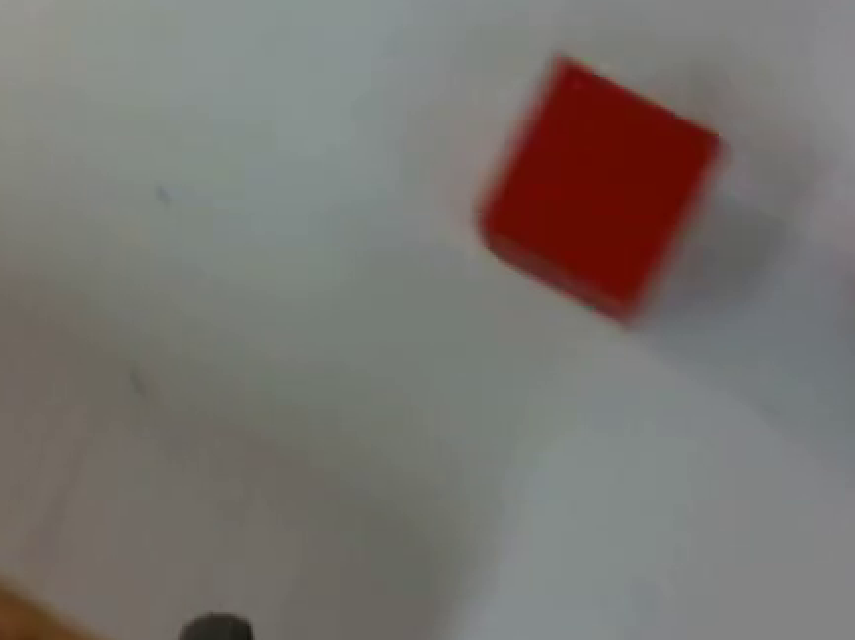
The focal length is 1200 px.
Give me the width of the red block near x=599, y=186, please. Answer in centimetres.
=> 5.0 centimetres
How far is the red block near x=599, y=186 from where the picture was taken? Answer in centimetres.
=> 31.9 centimetres
